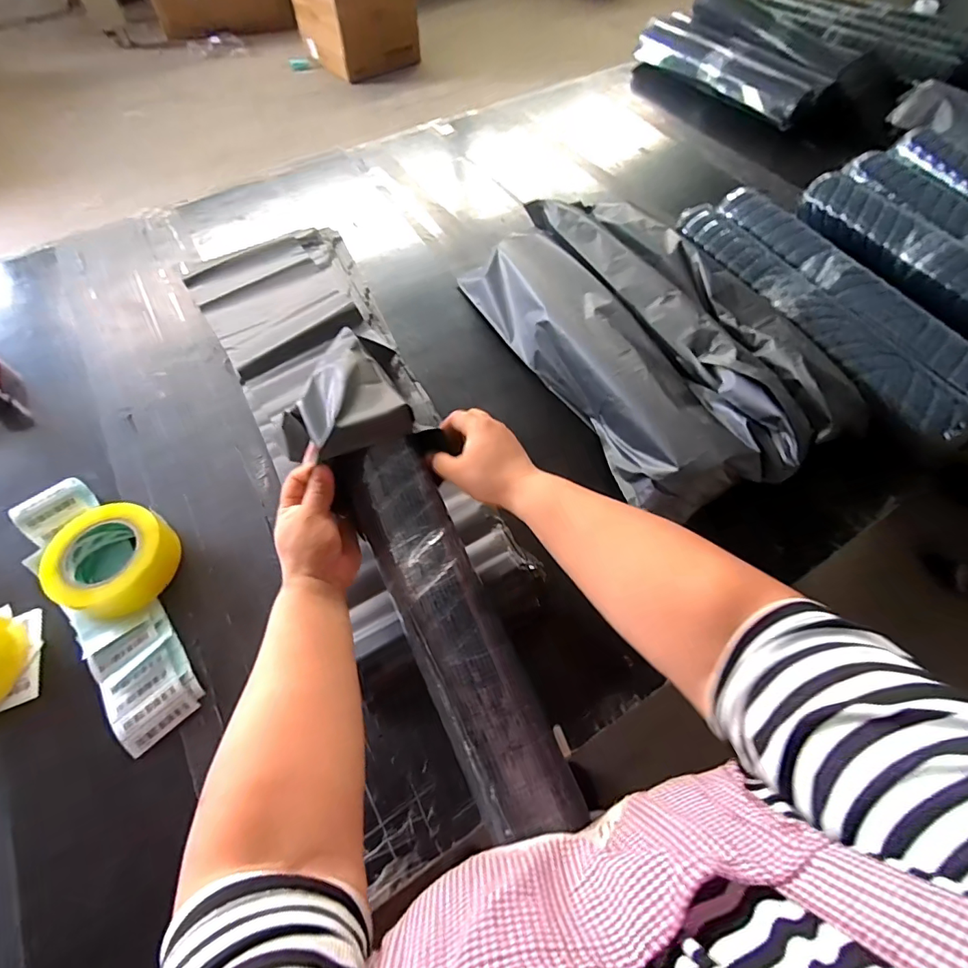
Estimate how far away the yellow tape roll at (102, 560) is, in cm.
56.4
